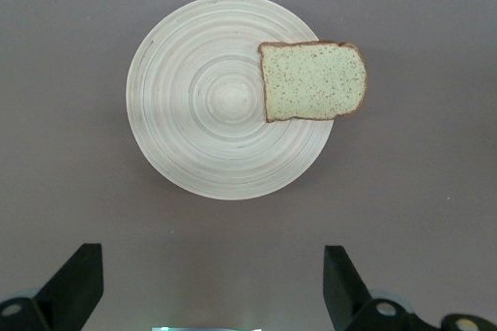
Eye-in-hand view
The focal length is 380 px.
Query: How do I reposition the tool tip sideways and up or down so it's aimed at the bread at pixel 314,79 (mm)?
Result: Right 113 millimetres, up 73 millimetres.
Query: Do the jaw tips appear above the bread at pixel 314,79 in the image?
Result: No.
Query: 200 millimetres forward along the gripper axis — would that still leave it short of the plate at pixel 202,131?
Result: Yes.
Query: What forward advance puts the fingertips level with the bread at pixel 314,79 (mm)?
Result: 357 millimetres.
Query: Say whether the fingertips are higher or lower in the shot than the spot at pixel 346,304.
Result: Higher.
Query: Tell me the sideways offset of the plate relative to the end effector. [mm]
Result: Left 46 millimetres.
